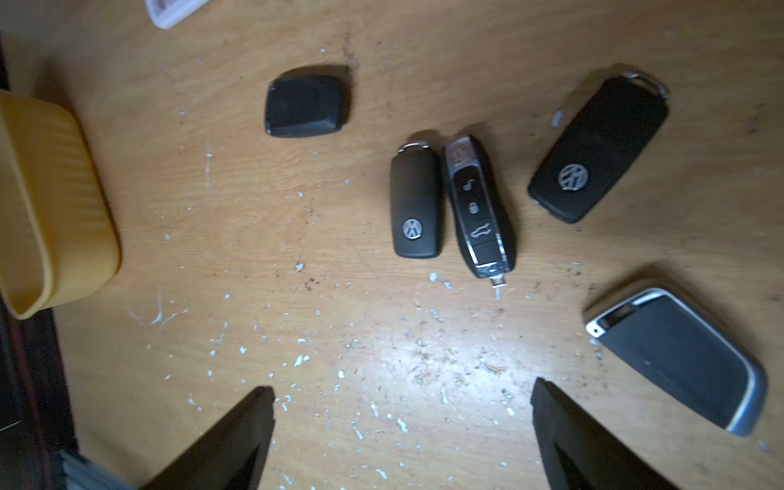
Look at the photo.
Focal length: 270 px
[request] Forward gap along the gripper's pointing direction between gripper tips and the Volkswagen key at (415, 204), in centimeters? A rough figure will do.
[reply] That'd be 10cm.
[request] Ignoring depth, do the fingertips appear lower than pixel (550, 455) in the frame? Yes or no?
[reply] No.
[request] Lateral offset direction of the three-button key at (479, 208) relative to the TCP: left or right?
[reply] Should be right.
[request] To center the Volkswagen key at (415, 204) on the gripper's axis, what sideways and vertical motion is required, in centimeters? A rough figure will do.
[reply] You'd move 1cm right and 3cm up.
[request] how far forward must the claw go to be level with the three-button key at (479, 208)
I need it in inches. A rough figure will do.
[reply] Approximately 3in.
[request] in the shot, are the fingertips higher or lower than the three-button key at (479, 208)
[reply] In the shot, the fingertips appear lower than the three-button key at (479, 208).
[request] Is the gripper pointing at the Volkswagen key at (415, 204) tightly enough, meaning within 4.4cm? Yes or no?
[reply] yes
